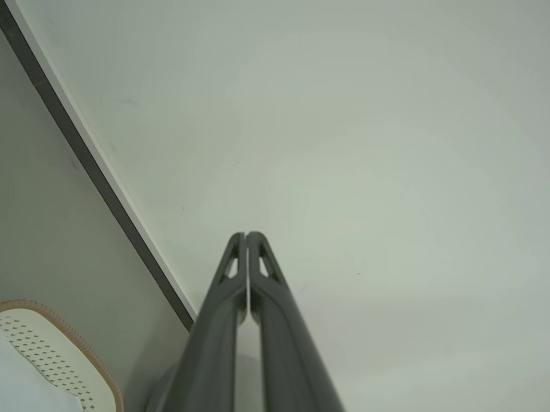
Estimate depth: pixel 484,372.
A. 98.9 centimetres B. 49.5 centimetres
A.
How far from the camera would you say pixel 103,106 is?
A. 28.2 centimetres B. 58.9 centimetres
B.
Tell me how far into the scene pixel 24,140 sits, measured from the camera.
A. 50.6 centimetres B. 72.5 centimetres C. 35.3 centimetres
A.
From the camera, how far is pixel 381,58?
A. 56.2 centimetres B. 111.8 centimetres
A.
